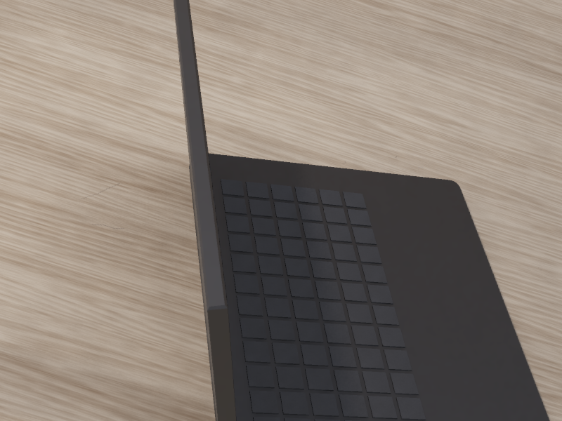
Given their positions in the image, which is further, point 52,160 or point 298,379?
point 52,160

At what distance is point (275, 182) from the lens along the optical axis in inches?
29.94

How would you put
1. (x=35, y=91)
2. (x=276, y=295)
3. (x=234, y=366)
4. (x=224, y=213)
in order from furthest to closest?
(x=35, y=91) → (x=224, y=213) → (x=276, y=295) → (x=234, y=366)

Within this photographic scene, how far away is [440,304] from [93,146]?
0.28m

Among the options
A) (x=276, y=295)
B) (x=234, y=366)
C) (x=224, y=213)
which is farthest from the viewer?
(x=224, y=213)

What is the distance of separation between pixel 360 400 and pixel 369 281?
0.347 feet

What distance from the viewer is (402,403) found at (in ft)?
2.08

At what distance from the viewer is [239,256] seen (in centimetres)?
69.1

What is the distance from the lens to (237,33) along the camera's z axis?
919 millimetres

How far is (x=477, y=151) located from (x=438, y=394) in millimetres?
296

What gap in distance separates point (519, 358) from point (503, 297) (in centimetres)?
7.0

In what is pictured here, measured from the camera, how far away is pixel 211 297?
39.8 centimetres

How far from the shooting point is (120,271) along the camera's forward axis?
671 mm

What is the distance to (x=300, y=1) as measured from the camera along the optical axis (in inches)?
38.92

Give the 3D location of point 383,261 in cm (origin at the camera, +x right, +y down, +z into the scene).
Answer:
(7.3, 3.6, 72.7)

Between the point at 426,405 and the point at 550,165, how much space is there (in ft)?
1.10

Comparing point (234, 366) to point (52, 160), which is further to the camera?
point (52, 160)

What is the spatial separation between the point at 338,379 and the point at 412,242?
155mm

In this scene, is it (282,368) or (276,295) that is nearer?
(282,368)

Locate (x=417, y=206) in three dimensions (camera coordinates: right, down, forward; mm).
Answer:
(105, -3, 783)

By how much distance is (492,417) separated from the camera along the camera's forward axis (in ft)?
2.12

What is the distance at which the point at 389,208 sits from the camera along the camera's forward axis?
2.533 feet

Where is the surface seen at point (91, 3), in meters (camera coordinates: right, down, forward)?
(-0.166, -0.182, 0.893)
